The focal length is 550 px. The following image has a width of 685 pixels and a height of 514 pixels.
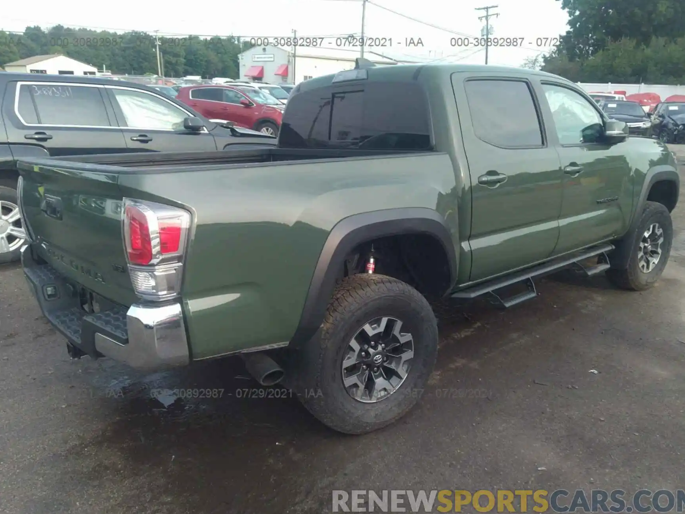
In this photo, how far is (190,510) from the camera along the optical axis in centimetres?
241

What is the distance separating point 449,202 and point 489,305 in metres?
1.99

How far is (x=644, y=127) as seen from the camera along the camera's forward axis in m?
18.4

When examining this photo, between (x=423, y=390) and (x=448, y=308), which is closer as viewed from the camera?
(x=423, y=390)

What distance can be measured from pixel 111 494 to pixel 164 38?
8530cm

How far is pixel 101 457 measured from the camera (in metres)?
2.75

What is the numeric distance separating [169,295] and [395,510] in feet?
4.49

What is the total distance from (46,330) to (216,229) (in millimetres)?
2695

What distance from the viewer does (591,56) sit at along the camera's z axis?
51.0 metres

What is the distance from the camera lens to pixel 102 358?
12.6ft

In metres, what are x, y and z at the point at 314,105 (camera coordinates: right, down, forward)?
(-0.21, -1.11, 4.02)

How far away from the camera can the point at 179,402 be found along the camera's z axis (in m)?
3.30

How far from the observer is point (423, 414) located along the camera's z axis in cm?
319

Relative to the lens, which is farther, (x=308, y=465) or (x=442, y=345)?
(x=442, y=345)

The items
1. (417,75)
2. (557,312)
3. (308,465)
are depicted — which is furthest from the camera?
(557,312)

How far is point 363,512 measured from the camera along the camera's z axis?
245 centimetres

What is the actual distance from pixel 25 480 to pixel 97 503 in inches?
16.8

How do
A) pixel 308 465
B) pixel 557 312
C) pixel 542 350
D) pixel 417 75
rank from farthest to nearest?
pixel 557 312 > pixel 542 350 > pixel 417 75 > pixel 308 465

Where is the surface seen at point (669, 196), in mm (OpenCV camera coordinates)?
(3184, -587, 5341)

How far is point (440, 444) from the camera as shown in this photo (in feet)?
9.51

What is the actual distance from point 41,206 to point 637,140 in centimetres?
459

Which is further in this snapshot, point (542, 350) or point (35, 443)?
point (542, 350)

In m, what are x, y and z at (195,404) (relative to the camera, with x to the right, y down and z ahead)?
(-0.87, 0.87, 3.27)
